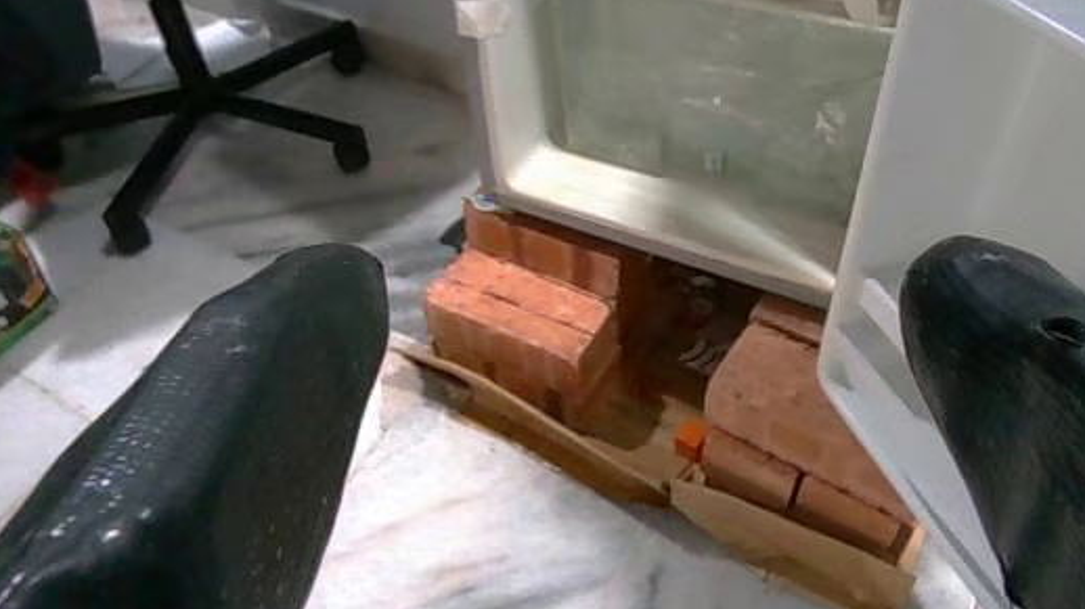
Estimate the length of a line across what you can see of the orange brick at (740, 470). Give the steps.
Actual size ≈ 9.1 cm
Endpoints: (704, 452), (792, 496)
Size in pixels = √((792 − 704)² + (496 − 452)²) = 98 px
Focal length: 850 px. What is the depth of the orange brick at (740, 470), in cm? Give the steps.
Distance = focal length × actual size / size in pixels = 850 × 9.1 / 98 = 78.9 cm
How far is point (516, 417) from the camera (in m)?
0.956
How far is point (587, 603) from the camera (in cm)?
81.8
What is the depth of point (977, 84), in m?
0.455
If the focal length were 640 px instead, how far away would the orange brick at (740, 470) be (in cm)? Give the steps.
Distance = focal length × actual size / size in pixels = 640 × 9.1 / 98 = 59.4 cm
